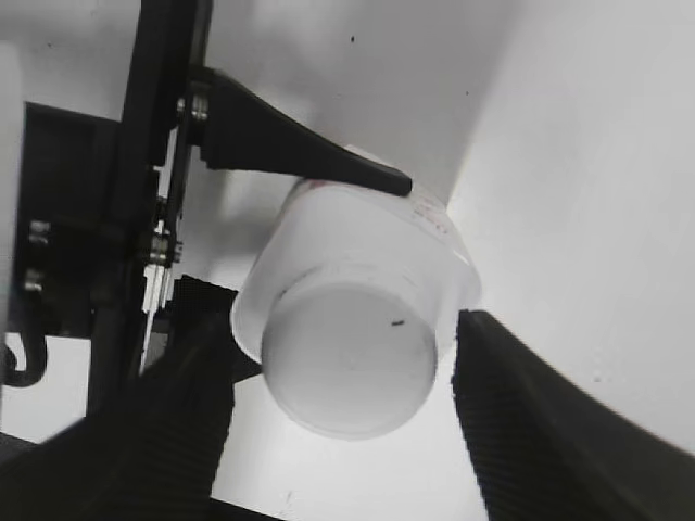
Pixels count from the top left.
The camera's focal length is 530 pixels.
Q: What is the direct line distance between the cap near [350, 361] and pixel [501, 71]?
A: 144 mm.
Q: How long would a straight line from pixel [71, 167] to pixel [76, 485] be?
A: 88 mm.
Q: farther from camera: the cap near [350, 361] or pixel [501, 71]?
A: Pixel [501, 71].
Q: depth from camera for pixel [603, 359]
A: 248 mm.
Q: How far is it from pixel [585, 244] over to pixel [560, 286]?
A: 21 mm.
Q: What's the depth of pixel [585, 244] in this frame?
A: 230 mm.
